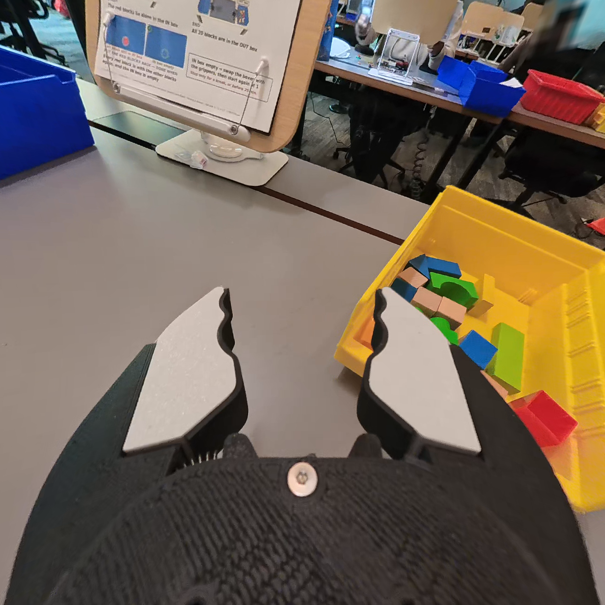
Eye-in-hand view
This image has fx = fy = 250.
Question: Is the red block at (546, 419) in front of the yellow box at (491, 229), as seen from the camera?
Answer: yes

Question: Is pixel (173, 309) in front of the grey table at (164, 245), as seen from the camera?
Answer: yes

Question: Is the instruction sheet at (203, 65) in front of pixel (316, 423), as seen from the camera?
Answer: no

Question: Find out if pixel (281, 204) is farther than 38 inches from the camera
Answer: no

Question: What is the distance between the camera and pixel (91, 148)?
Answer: 45.4 centimetres

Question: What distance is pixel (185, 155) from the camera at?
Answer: 48.3 centimetres

